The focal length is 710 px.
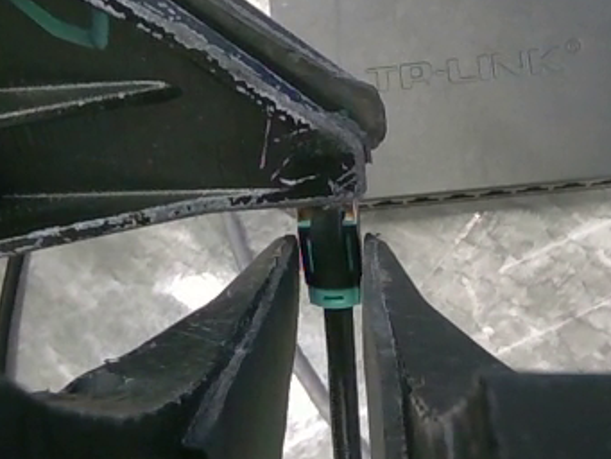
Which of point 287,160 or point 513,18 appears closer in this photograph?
point 287,160

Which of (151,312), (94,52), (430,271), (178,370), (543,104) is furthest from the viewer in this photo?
(151,312)

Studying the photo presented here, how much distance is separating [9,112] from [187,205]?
33 mm

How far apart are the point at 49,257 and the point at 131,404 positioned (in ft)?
0.940

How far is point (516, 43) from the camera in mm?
271

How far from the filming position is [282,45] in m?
0.124

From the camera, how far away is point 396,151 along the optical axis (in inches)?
10.94

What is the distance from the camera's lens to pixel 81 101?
0.118 m

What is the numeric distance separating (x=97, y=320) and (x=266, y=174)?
0.729 ft

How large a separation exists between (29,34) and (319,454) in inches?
8.75

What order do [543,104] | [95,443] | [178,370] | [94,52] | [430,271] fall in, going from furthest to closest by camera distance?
[430,271] > [543,104] > [94,52] > [178,370] > [95,443]

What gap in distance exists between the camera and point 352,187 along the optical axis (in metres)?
0.127

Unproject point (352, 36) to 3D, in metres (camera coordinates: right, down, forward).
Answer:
(0.019, -0.080, 0.287)

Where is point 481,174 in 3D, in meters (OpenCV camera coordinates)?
(0.068, -0.021, 0.269)

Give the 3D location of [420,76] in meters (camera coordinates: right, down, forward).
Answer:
(0.046, -0.062, 0.279)

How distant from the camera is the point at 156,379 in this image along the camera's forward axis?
81 mm

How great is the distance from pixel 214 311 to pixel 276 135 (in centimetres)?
3.3

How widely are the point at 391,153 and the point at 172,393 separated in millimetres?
215

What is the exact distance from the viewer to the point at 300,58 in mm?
124

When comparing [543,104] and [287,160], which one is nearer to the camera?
[287,160]

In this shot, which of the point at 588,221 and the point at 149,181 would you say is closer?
the point at 149,181

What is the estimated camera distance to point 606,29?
0.264m

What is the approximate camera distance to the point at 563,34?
0.267 metres
